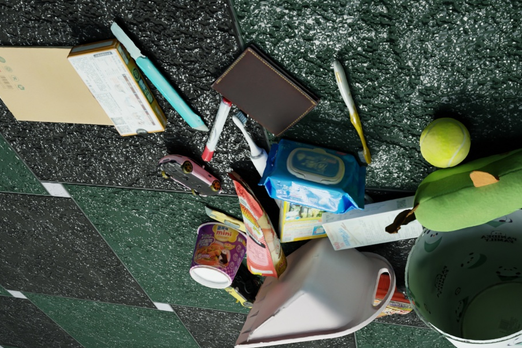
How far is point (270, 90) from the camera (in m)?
0.715
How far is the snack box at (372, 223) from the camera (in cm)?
87.8
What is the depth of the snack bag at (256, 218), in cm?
92.4
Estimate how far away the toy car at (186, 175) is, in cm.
89.6
